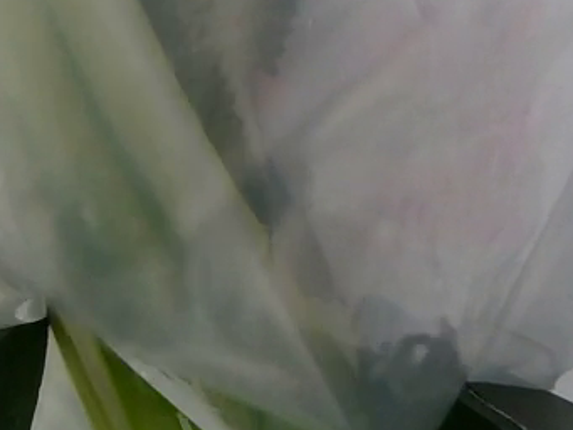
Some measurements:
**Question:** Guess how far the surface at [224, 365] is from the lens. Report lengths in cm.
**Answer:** 14.5 cm

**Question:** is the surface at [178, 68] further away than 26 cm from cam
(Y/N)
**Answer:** N

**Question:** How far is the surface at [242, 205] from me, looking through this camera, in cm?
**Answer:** 16.2 cm

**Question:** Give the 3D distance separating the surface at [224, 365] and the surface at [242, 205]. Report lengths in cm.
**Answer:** 4.0 cm

